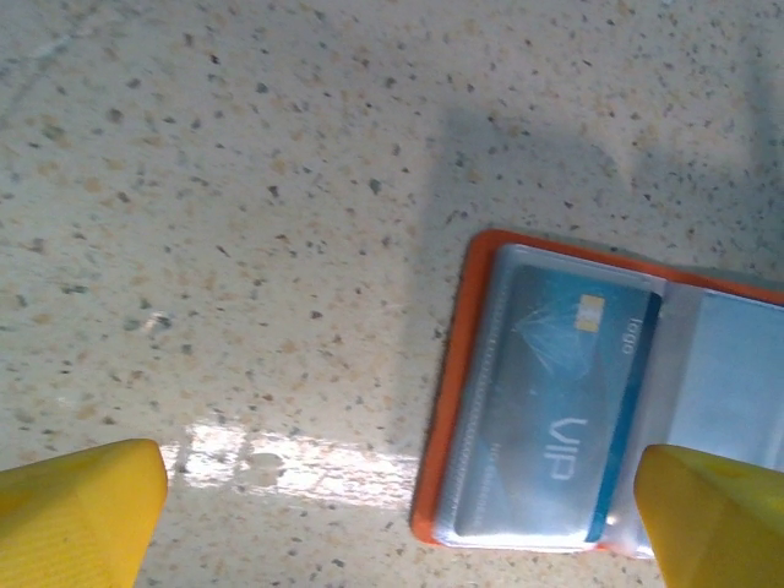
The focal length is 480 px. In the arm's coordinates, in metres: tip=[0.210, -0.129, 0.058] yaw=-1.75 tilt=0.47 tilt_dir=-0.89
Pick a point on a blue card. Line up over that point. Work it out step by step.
Blue card: at (557, 417)
Spot straight below the gripper: (346, 391)
Error right in the image ≈ 0.064 m
Error up in the image ≈ -0.011 m
Image right, in the arm's axes = (cos(yaw), sin(yaw)) = (cos(-1.75), sin(-1.75)) = (-0.178, -0.984)
Image up, in the arm's axes = (-sin(yaw), cos(yaw)) = (0.984, -0.178)
Move = error right × image right + error up × image up = 0.064 × (-0.178, -0.984) + (-0.011) × (0.984, -0.178) = (-0.022, -0.061) m
Goal = tip + move = (0.210, -0.129) + (-0.022, -0.061) = (0.188, -0.190) m
Length of the move = √((-0.022)² + (-0.061)²) = 0.065 m
Lined up already (within 0.02 m)? 0.065 ≥ 0.02, so no
